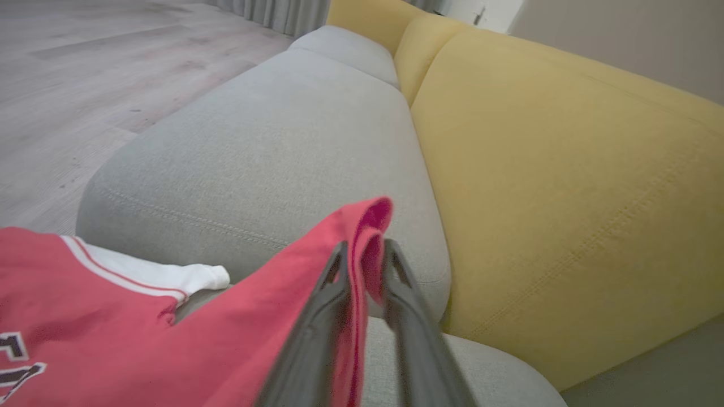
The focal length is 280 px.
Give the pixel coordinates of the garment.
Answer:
[170,338]

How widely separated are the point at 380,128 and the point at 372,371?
61.8 centimetres

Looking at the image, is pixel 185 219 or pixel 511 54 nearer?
pixel 185 219

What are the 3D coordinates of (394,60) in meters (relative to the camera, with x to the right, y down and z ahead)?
(0.228, -1.169, 1.957)

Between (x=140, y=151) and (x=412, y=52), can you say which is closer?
(x=140, y=151)

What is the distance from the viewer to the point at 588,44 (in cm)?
79.1

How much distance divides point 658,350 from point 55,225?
47.40 inches

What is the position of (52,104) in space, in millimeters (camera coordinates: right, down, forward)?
(-1047, -413, 886)

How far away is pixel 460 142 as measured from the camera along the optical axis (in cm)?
65.3

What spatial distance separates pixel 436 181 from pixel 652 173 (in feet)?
1.47

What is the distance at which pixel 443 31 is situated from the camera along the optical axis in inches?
46.74

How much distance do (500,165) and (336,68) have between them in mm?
795

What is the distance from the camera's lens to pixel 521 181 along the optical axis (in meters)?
0.42

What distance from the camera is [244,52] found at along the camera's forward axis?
6.354 ft

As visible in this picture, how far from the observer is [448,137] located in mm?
735

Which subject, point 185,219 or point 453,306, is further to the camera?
point 453,306

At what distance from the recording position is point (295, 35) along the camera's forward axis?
2.82 m

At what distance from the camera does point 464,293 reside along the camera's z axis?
468mm
